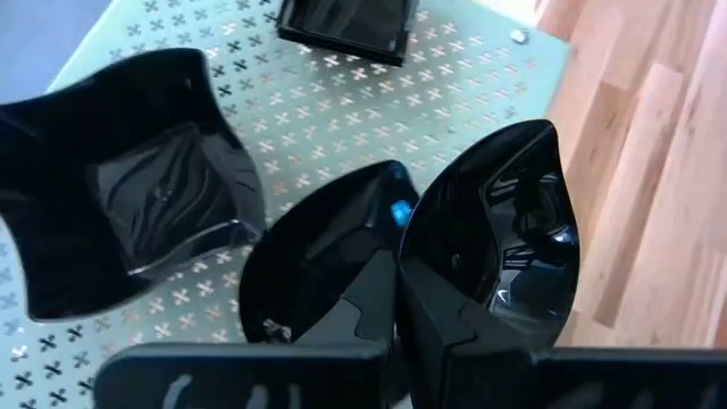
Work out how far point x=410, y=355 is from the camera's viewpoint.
about 8.6cm
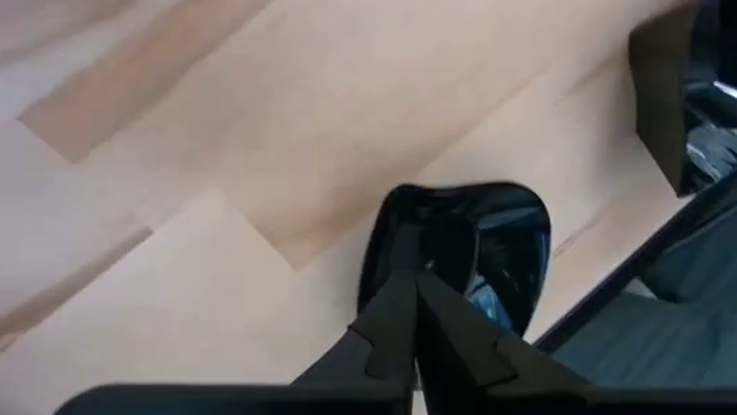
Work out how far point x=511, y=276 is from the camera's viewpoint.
about 18.3cm
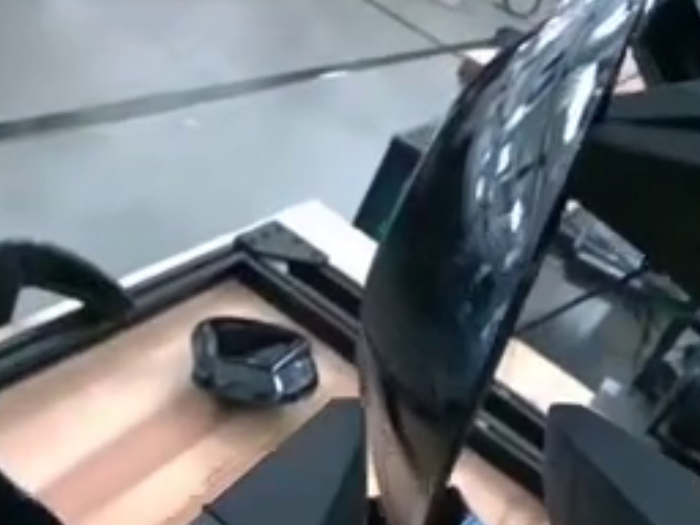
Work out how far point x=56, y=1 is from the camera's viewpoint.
about 348.1cm
